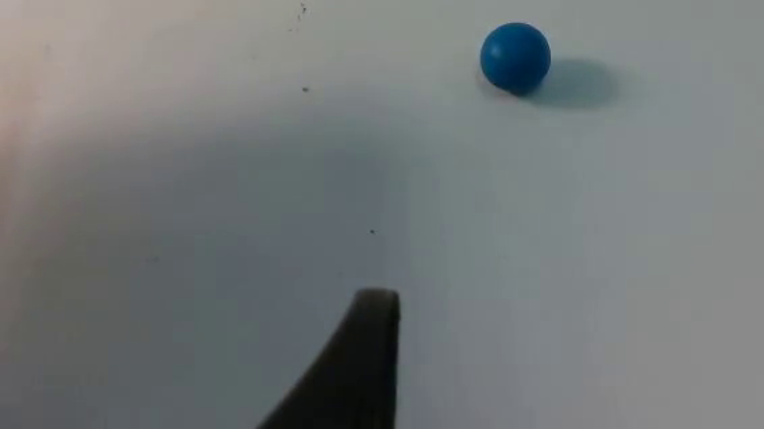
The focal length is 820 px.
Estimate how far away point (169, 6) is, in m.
0.610
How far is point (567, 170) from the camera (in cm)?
49.3
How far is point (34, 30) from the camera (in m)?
0.598
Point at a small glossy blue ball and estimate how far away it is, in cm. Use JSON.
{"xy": [516, 55], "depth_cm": 50.7}
